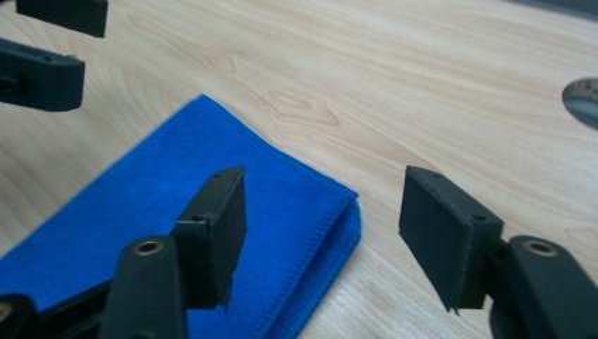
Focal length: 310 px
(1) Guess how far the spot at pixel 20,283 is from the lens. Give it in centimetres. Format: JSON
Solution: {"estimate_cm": 16.0}
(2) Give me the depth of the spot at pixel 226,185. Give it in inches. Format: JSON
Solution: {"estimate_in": 3.4}
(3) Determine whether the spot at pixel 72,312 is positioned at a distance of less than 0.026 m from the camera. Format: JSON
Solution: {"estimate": false}
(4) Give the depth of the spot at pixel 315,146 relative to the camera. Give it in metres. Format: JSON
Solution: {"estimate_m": 0.199}
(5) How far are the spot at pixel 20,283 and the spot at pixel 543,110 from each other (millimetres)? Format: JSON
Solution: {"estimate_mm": 321}
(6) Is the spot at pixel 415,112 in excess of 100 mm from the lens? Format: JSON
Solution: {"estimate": true}
